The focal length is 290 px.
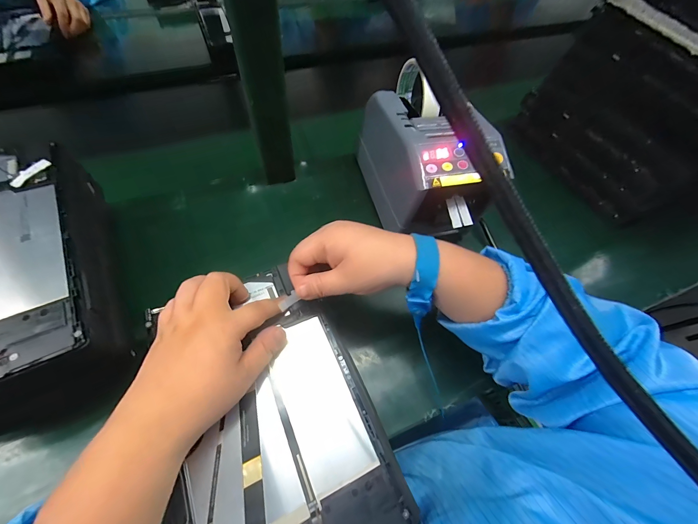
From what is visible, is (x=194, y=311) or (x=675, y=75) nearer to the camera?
(x=194, y=311)

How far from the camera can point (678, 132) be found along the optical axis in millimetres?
397

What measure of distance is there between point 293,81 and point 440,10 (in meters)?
0.865

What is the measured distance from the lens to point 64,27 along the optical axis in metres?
0.609

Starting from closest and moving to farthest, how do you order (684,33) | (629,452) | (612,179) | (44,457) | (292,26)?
(629,452)
(44,457)
(684,33)
(612,179)
(292,26)

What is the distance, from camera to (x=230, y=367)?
211mm

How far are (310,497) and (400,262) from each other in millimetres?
181

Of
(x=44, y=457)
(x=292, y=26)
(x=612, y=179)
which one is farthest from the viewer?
(x=292, y=26)

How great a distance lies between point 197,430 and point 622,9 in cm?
65.6

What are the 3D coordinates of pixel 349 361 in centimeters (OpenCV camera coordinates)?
(0.0, 9.1, 27.0)

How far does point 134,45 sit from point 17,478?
1057 millimetres

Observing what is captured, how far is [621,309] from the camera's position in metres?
0.258

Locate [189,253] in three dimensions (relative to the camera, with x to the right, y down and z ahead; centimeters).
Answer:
(-19.1, -1.0, 35.2)

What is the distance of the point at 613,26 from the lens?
38.8 centimetres

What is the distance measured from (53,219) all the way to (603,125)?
0.665 m

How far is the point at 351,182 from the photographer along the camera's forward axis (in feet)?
1.448

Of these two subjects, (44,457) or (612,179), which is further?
(612,179)

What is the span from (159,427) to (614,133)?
616mm

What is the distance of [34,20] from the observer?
0.620m

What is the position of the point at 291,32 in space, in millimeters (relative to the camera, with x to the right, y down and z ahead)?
(-216, -862, 1107)

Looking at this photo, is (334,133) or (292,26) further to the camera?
(292,26)

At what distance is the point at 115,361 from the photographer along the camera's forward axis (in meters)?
0.237

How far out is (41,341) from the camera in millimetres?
201
